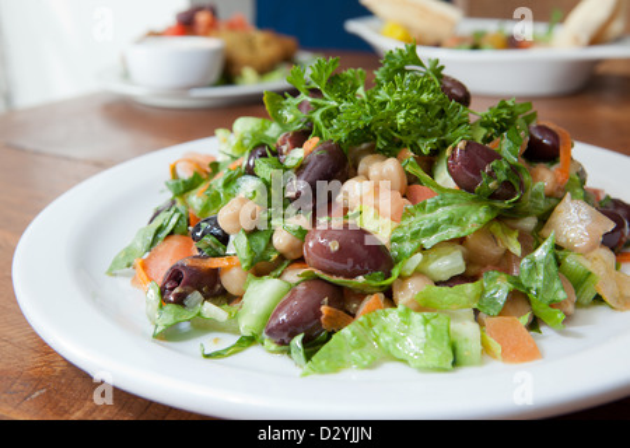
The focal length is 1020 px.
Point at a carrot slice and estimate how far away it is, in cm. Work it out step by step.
Pixel: (563, 153)
Edge pixels: (559, 126), (566, 182)
Size in the image = √((566 - 559)² + (182 - 126)²) = 56 px
Actual size ≈ 1.8 cm
Depth = focal length × actual size / size in the image = 1020 × 1.8 / 56 = 32.8 cm
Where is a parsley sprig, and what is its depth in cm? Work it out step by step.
Pixel: (388, 107)
Edge pixels: (265, 95), (531, 118)
Size in the image = √((531 - 265)² + (118 - 95)²) = 267 px
Actual size ≈ 8.5 cm
Depth = focal length × actual size / size in the image = 1020 × 8.5 / 267 = 32.5 cm
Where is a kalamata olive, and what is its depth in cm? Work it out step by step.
Pixel: (346, 252)
Edge pixels: (304, 245), (392, 261)
Size in the image = √((392 - 304)² + (261 - 245)²) = 89 px
Actual size ≈ 2.6 cm
Depth = focal length × actual size / size in the image = 1020 × 2.6 / 89 = 29.8 cm
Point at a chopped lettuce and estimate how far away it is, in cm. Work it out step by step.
Pixel: (388, 342)
Edge pixels: (307, 363), (448, 333)
Size in the image = √((448 - 307)² + (363 - 333)²) = 144 px
Actual size ≈ 3.9 cm
Depth = focal length × actual size / size in the image = 1020 × 3.9 / 144 = 27.6 cm
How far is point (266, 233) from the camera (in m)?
0.315
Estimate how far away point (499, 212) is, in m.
0.310
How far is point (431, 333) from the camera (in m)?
0.277
